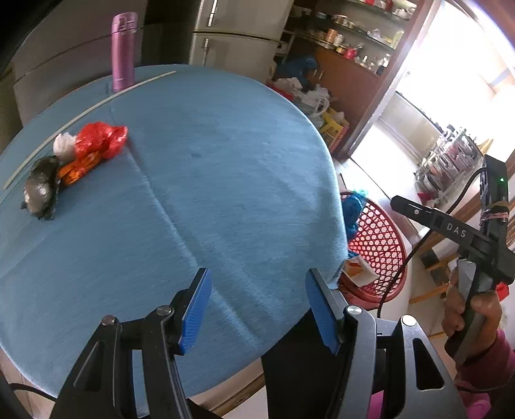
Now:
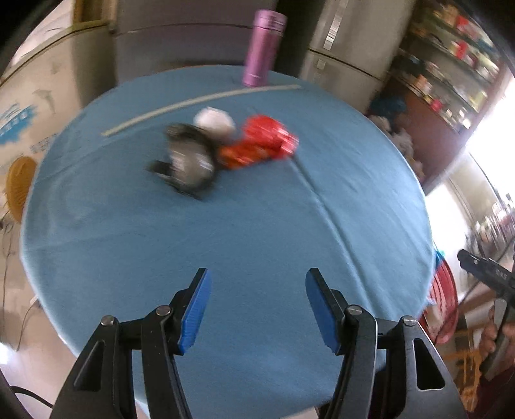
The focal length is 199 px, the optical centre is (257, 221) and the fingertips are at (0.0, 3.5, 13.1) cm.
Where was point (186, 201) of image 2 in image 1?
[43, 225]
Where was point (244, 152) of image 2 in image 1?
[79, 164]
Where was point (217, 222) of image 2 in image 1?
[61, 235]
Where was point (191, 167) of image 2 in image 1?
[33, 198]
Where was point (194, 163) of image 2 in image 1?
[34, 194]
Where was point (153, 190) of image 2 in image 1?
[29, 223]
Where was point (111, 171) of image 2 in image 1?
[9, 218]
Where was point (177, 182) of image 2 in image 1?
[32, 213]
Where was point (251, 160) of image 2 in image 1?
[83, 169]
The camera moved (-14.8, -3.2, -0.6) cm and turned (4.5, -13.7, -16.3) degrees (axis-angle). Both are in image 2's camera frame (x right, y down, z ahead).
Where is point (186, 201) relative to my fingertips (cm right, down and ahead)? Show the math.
In image 1: (43, 225)
Lens distortion: too large to triangulate
Estimated depth: about 21.2 cm
Right of the camera: about -7.9 cm
Down from the camera: about -2.3 cm
Offset = (right, down, depth) - fingertips = (-7.9, -2.3, 21.2) - (0.0, 3.5, 13.1) = (-7.9, -5.8, 8.1) cm
Would the fingertips close on that exact spot? no
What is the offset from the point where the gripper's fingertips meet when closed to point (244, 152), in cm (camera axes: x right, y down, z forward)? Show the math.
In image 1: (79, 164)
Lens distortion: too large to triangulate
Estimated depth: about 23.8 cm
Right of the camera: about -1.7 cm
Down from the camera: about -8.6 cm
Offset = (right, down, depth) - fingertips = (-1.7, -8.6, 23.8) - (0.0, 3.5, 13.1) = (-1.7, -12.1, 10.7) cm
Would the fingertips close on that exact spot? no
